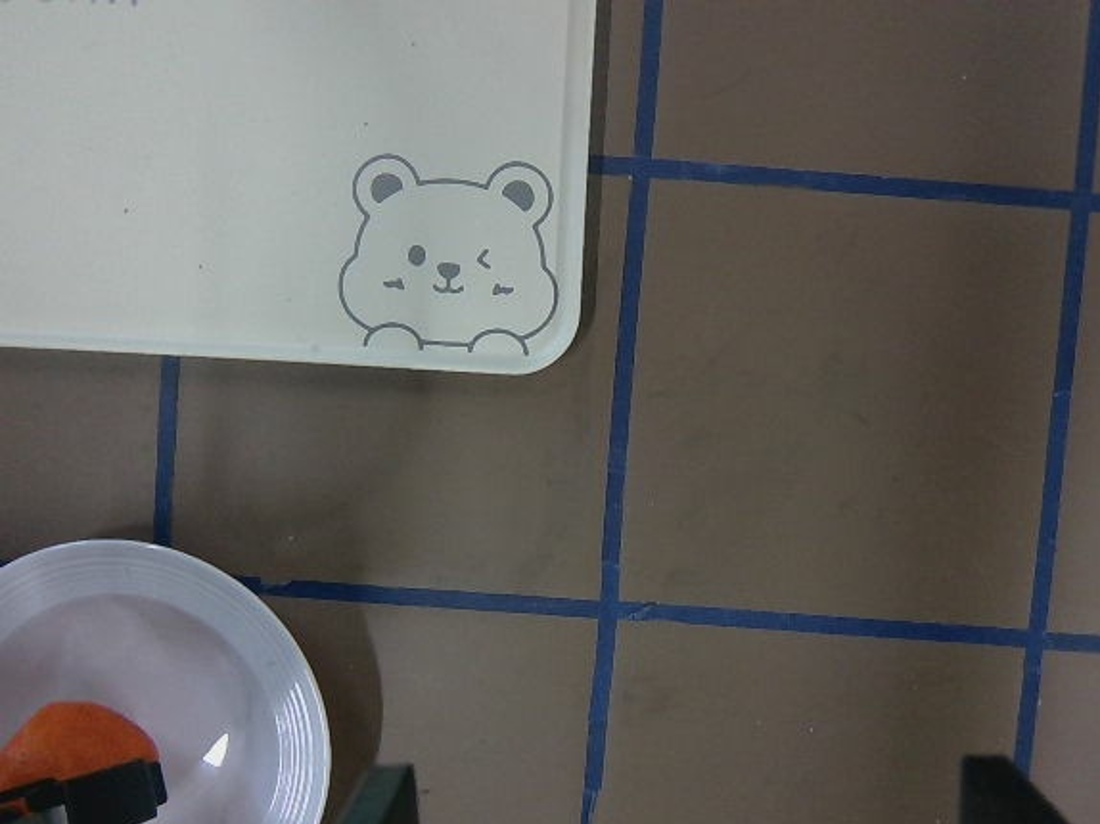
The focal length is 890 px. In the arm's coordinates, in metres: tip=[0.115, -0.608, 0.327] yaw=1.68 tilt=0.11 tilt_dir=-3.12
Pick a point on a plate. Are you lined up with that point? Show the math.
Plate: pixel (129, 627)
Going straight down, the gripper lands at: (637, 563)
Gap right in the picture ≈ -0.270 m
Gap up in the picture ≈ -0.025 m
Picture right, in the arm's axes = (cos(yaw), sin(yaw)) = (cos(1.68), sin(1.68)) = (-0.109, 0.994)
Picture up, in the arm's axes = (-sin(yaw), cos(yaw)) = (-0.994, -0.109)
Move = gap right × picture right + gap up × picture up = -0.270 × (-0.109, 0.994) + (-0.025) × (-0.994, -0.109) = (0.054, -0.266) m
New position = tip + move = (0.115, -0.608) + (0.054, -0.266) = (0.169, -0.874) m
Distance to move = √(0.054² + (-0.266)²) = 0.271 m
Lined up (within 0.02 m)? 0.271 ≥ 0.02, so no
